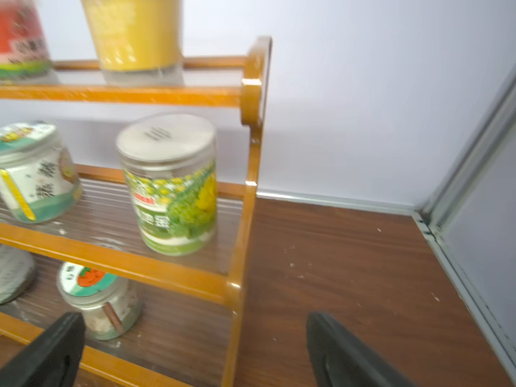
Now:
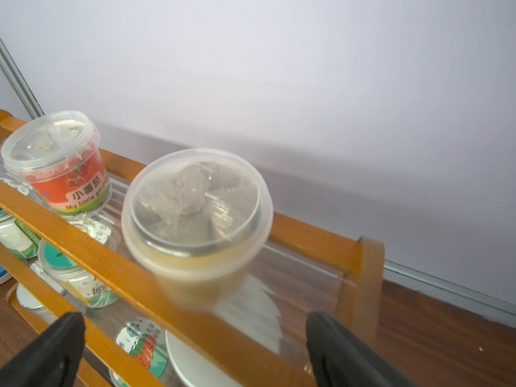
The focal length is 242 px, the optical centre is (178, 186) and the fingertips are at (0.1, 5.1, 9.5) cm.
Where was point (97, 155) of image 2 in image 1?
[39, 16]
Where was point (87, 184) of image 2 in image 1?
[32, 40]
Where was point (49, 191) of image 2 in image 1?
out of view
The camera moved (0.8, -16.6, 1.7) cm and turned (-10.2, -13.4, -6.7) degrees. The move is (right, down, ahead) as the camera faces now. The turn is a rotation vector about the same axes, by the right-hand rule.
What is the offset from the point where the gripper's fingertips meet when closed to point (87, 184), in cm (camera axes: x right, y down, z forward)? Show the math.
Same point in image 1: (32, 40)
Lens distortion: small
With the camera's turn undone = (32, 40) rotated by (10.2, 13.4, 6.7) degrees = (107, -21)
Parallax in y = -21 − 184 = -205 px
Pixels from centre = -21 − 186 = -207 px
Depth = (focal length × move down − pixels from centre × move ahead) ÷ parallax = (242 × (-16.6) − (-207) × 1.7) ÷ (-205) = (-4017.2 − (-351.9)) ÷ (-205) = -3665.3 ÷ (-205) = 17.9 cm
Right of the camera = (x − centre x) × depth ÷ focal length = (87 − 178) × 17.9 ÷ 242 = -6.7 cm
Down from the camera = (y − centre y) × depth ÷ focal length = (184 − 186) × 17.9 ÷ 242 = -0.1 cm
From the fingertips = (right, down, depth) − fingertips = (-6.7, -0.1, 17.9) − (0.1, 5.1, 9.5) = (-6.8, -5.2, 8.4) cm
Between the fingers? no
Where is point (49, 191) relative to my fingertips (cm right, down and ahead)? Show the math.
Same point in image 1: out of view, so can't triangulate
Estimated depth ≈ 17.9 cm
Right of the camera = (x − centre x) × depth ÷ focal length = (49 − 178) × 17.9 ÷ 242 = -9.5 cm
Down from the camera = (y − centre y) × depth ÷ focal length = (191 − 186) × 17.9 ÷ 242 = 0.4 cm
From the fingertips = (right, down, depth) − fingertips = (-9.5, 0.4, 17.9) − (0.1, 5.1, 9.5) = (-9.6, -4.7, 8.4) cm
Between the fingers? no
